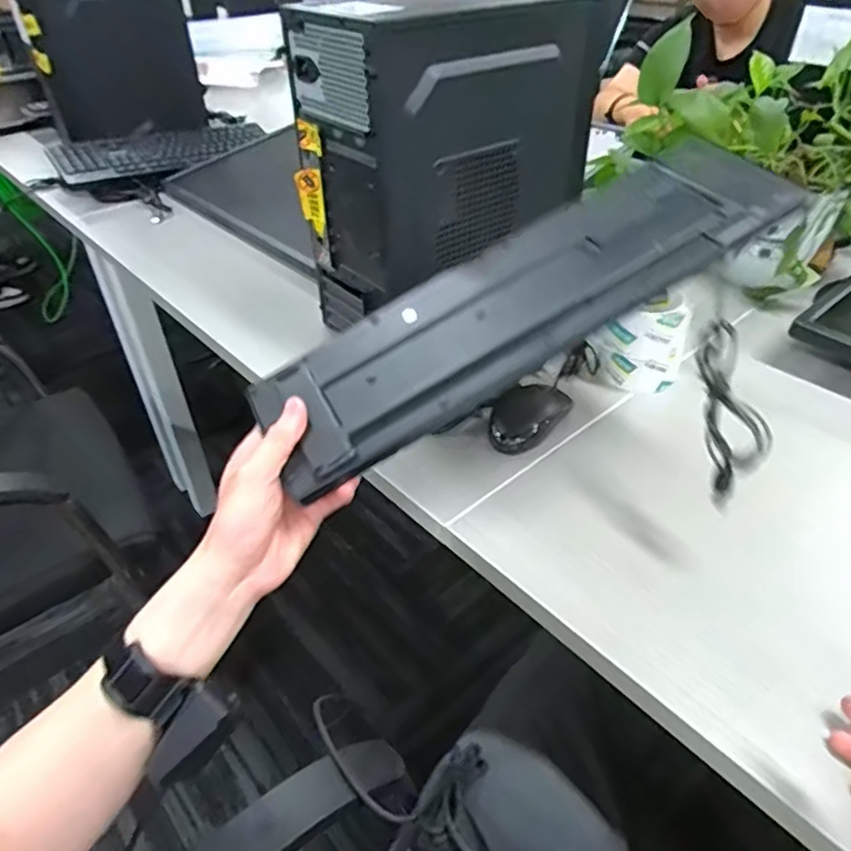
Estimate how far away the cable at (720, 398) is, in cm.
46.6
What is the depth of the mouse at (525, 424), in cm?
65.5
